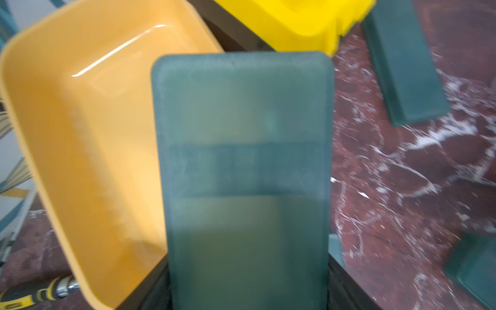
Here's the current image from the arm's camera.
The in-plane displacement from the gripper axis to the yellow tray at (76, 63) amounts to 26 centimeters to the left and 8 centimeters up.
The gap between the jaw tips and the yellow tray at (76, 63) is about 36 centimeters.
